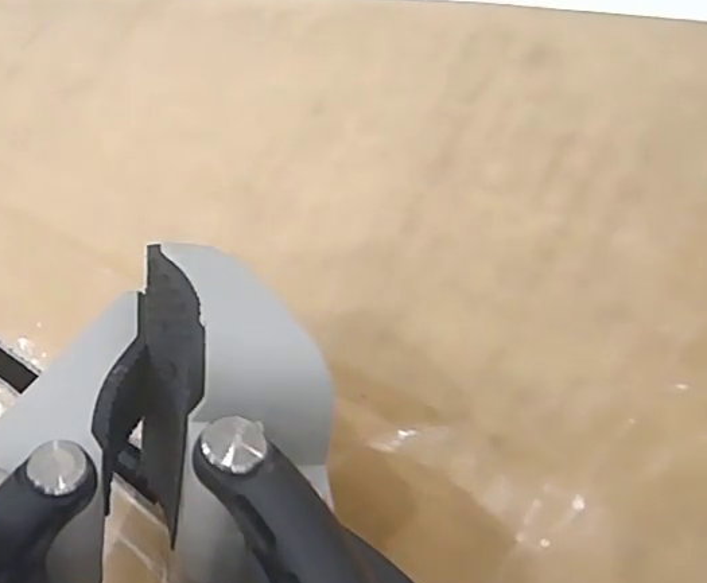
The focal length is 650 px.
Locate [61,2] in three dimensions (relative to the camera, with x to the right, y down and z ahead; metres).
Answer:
(-0.098, -0.100, 0.204)

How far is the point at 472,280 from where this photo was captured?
0.12 metres

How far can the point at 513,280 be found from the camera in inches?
4.65

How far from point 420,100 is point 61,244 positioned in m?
0.09

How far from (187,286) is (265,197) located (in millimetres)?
44

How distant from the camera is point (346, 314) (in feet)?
0.41

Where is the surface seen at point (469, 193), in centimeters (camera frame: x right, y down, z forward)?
(2.0, -1.8, 12.8)

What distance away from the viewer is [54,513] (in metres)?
0.07

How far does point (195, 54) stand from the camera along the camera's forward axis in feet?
0.55

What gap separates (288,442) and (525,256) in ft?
0.17

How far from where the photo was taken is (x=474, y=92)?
0.14m

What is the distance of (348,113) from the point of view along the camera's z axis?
0.472ft

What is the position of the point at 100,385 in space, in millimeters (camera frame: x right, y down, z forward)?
(-38, 15, 93)

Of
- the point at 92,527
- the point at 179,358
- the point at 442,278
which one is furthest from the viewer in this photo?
the point at 442,278

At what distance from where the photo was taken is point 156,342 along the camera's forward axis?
0.10m

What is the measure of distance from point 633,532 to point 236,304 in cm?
6.2

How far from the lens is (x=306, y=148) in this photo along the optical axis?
0.471 ft

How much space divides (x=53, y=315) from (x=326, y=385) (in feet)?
0.27

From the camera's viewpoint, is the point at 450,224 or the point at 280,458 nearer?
the point at 280,458

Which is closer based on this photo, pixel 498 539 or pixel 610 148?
pixel 498 539

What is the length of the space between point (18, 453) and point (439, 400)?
67 millimetres

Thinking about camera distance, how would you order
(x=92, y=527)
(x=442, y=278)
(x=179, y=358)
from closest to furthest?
(x=92, y=527) → (x=179, y=358) → (x=442, y=278)

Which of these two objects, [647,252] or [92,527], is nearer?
[92,527]
